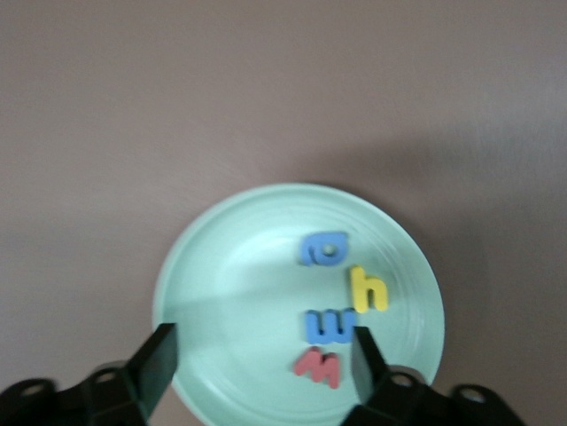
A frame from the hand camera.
**What's the minimum gripper opening that fits around the small blue foam letter at x=325, y=248? Answer in a sentence.**
I'd estimate 24 mm.

**Roughly how long would you say the small blue foam letter at x=325, y=248 is? Answer in a sentence.**
I'd say 33 mm.

**From this vantage point, how far off is the green plate? Tell me briefly.**
Around 264 mm.

